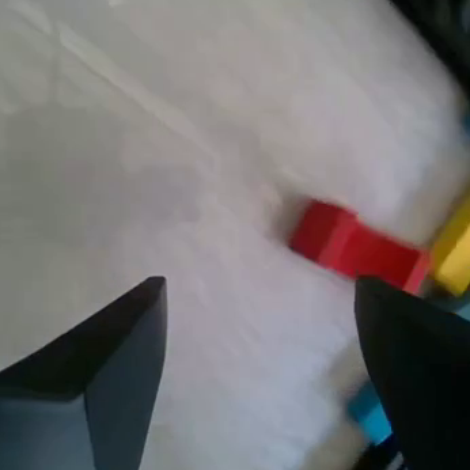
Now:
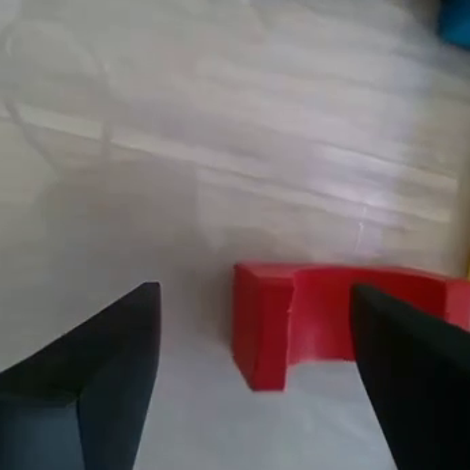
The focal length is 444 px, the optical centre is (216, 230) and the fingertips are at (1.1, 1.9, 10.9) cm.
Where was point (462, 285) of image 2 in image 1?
[429, 255]
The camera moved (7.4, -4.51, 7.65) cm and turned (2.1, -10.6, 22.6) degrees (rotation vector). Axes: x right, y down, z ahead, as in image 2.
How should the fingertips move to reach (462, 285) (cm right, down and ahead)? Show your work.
Same point in image 1: (429, 255)
Lens distortion: small
Corrected for the turn = (429, 255) rotated by (-2.1, 10.6, -22.6) degrees = (534, 164)
Shift in y = 164 − 285 = -121 px
Pixels from centre = 164 − 230 = -66 px
Depth = (focal length × move down − pixels from centre × move ahead) ÷ shift = (444 × (-4.51) − (-66) × 7.65) ÷ (-121) = (-2002.44 − (-504.9)) ÷ (-121) = -1497.54 ÷ (-121) = 12.4 cm
Right of the camera = (x − centre x) × depth ÷ focal length = (462 − 216) × 12.4 ÷ 444 = 6.9 cm
Down from the camera = (y − centre y) × depth ÷ focal length = (285 − 230) × 12.4 ÷ 444 = 1.5 cm
From the fingertips = (right, down, depth) − fingertips = (6.9, 1.5, 12.4) − (1.1, 1.9, 10.9) = (5.8, -0.4, 1.5) cm
Between the fingers? no
